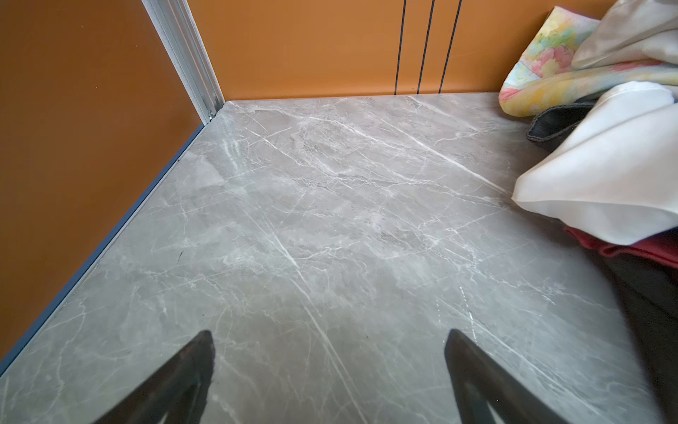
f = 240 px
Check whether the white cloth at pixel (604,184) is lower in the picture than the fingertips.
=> No.
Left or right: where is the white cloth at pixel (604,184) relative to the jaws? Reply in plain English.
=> To grasp the white cloth at pixel (604,184), the jaws have to slide right.
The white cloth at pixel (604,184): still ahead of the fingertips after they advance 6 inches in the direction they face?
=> no
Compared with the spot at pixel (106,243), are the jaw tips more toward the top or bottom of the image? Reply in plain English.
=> The jaw tips are nearer the bottom of the image than the spot at pixel (106,243).
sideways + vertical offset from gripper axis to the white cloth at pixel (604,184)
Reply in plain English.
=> The sideways and vertical offset from the gripper's axis to the white cloth at pixel (604,184) is 6.3 inches to the right and 1.5 inches up.
